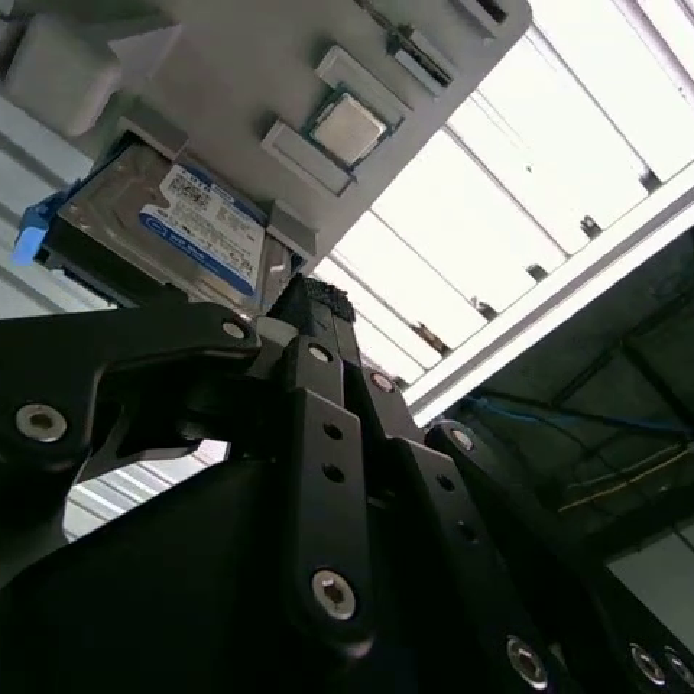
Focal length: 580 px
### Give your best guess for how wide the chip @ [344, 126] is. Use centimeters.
3.3 centimetres

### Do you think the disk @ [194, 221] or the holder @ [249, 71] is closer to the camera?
The disk

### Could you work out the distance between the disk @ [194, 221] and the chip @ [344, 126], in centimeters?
10.7 centimetres

